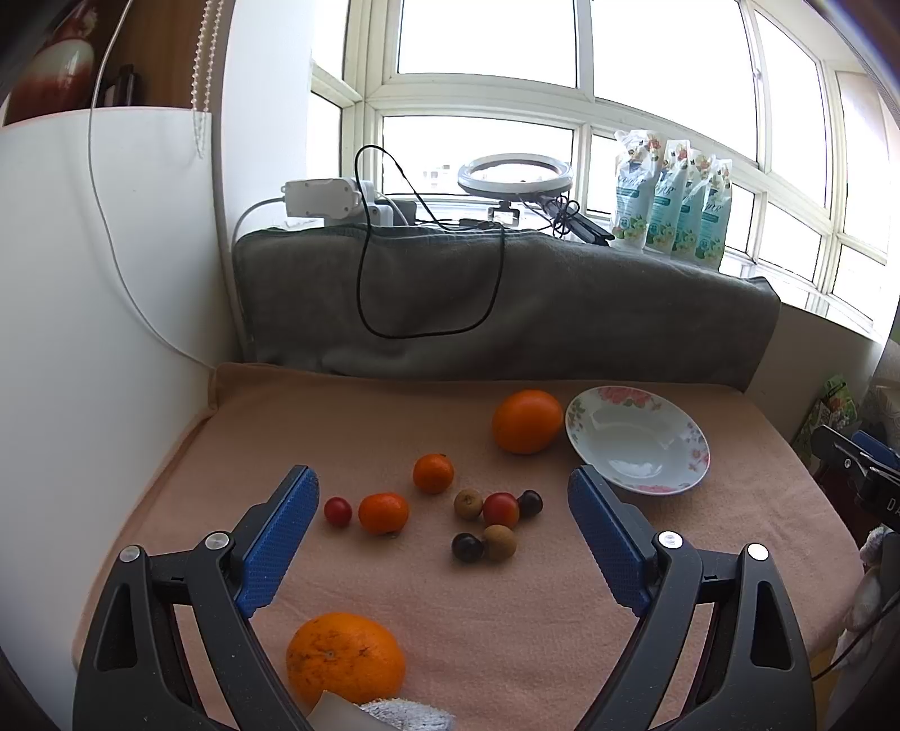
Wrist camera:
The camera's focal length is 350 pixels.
To set a cup at the far left of the pair in the image, next to which object should it go, the lone cherry tomato @ 338,512 or the red tomato @ 501,509?
Options: the red tomato | the lone cherry tomato
the lone cherry tomato
To carry the red tomato @ 501,509 over to the lone cherry tomato @ 338,512, should the arm head toward the right side of the frame?
Options: no | yes
no
